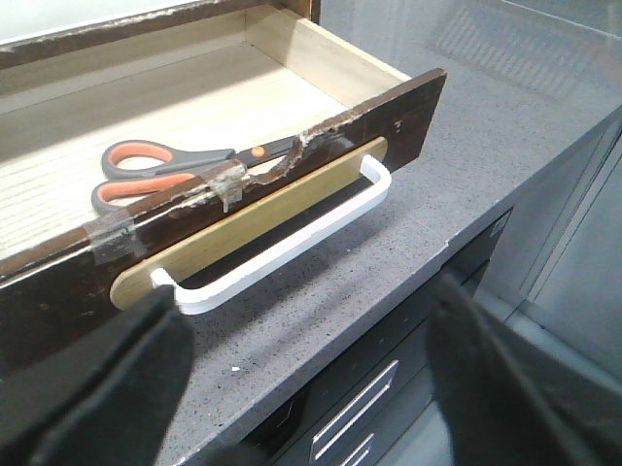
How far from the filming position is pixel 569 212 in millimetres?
1057

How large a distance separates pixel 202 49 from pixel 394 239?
0.854 feet

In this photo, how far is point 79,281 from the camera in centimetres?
21.2

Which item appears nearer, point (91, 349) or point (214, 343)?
point (91, 349)

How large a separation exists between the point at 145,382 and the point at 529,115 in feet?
2.117

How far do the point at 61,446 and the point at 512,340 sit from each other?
0.244 ft

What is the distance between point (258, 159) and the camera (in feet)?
1.132

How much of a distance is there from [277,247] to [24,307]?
117 millimetres

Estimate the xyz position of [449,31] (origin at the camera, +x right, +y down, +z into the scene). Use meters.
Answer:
(0.233, -0.305, 0.813)

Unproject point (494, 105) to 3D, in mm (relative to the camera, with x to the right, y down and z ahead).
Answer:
(245, -143, 645)

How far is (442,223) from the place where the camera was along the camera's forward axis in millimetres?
480

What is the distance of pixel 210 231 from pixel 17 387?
0.586 ft

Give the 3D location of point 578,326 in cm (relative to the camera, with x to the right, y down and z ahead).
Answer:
(66.8, 28.9, 120.3)

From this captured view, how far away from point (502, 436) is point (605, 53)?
2.873 feet

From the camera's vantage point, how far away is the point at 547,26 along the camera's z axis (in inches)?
33.30

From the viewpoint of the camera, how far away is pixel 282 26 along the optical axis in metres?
0.435

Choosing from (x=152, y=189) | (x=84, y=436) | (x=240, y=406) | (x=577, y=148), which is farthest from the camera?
(x=577, y=148)

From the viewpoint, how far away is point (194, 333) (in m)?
0.385

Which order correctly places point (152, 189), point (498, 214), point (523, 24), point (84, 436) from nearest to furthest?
point (84, 436), point (152, 189), point (498, 214), point (523, 24)

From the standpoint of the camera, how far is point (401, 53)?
2.453ft

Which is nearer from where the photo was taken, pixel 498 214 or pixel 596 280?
pixel 498 214

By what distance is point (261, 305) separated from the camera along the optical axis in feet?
1.333
